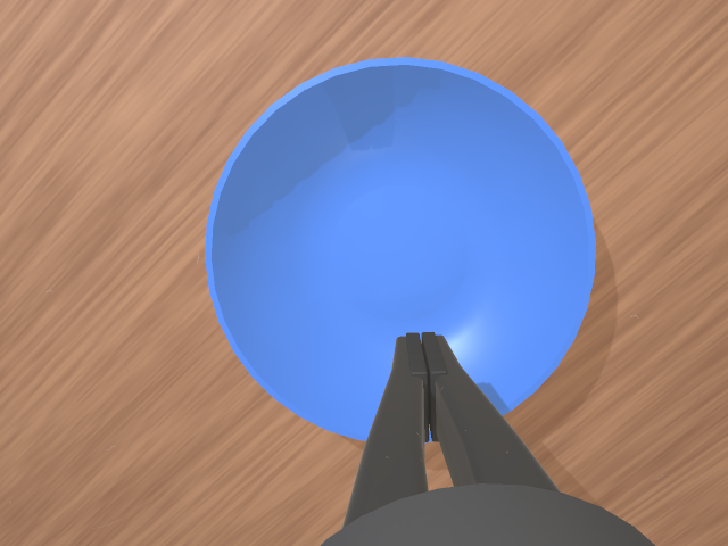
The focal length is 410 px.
Which has the larger depth value, the spot at pixel x=51, y=535 or the bowl at x=397, y=238?
(1) the bowl at x=397, y=238
(2) the spot at pixel x=51, y=535
2
Which has the larger depth value, the spot at pixel x=644, y=114 or the spot at pixel x=129, y=322?
(1) the spot at pixel x=129, y=322
(2) the spot at pixel x=644, y=114
1
Which has the larger depth value, the spot at pixel x=322, y=535 or the spot at pixel x=685, y=220?
(1) the spot at pixel x=322, y=535
(2) the spot at pixel x=685, y=220
1
how far between the spot at pixel x=424, y=237 and the spot at pixel x=51, y=535
(1) 68 centimetres
(2) 31 centimetres
2
From where this photo was taken, how far away is the spot at pixel x=424, y=237?
(1) 23 centimetres
(2) 13 centimetres
(3) 38 centimetres
1
What's the length of the vector from the bowl at x=397, y=238 to the spot at pixel x=681, y=308?
(1) 11 centimetres
(2) 16 centimetres
2
Tell me how far it is between the spot at pixel x=129, y=322 and the spot at pixel x=644, y=114.
(1) 7 centimetres
(2) 31 centimetres
(3) 19 centimetres
(4) 12 centimetres
2
